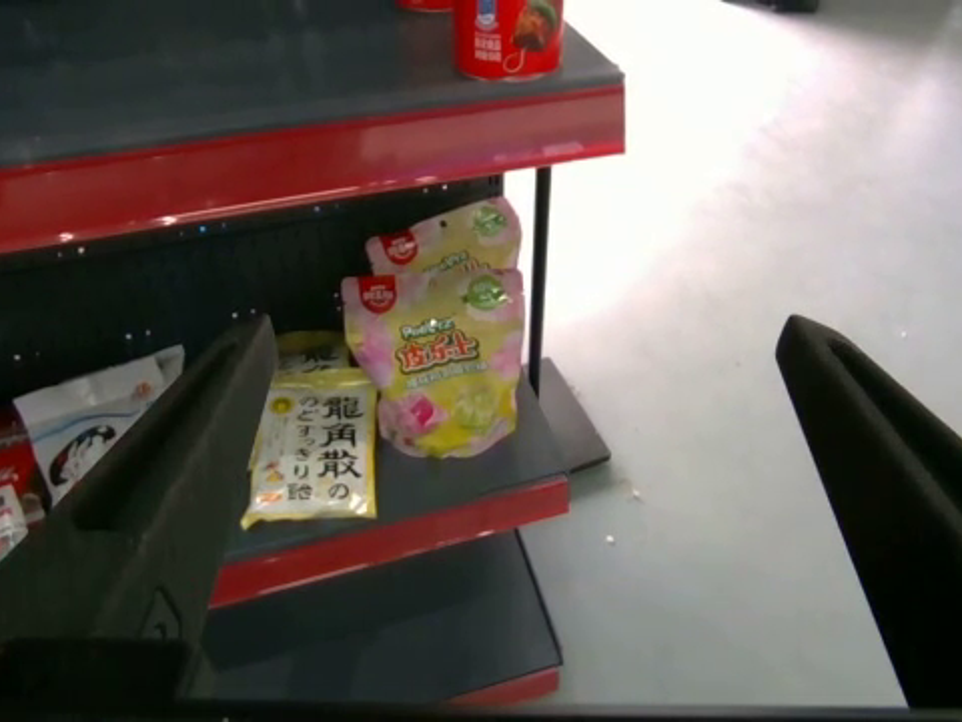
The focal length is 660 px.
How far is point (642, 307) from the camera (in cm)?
178.2
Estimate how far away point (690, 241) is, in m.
1.98
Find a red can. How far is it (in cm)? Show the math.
Position in the image: (506, 31)
Edges: (453, 40), (560, 40)
Size in the image = 560 - 453 = 107 px
Physical size ≈ 6.2 cm
Depth = focal length * physical size / size in the image = 660 * 6.2 / 107 = 38.2 cm
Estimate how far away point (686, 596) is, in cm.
126.4
